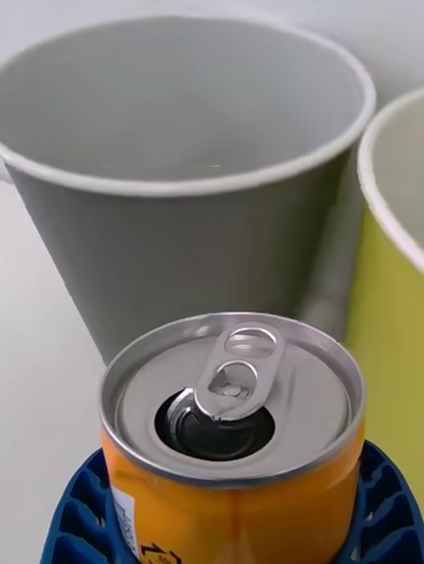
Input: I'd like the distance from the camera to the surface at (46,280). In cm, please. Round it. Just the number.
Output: 48
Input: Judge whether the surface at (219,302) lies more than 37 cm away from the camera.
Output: Nope.
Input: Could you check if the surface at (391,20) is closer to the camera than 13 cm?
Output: Nope.
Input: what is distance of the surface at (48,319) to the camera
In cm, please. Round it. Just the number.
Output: 44
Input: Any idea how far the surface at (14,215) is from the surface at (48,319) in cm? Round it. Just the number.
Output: 17
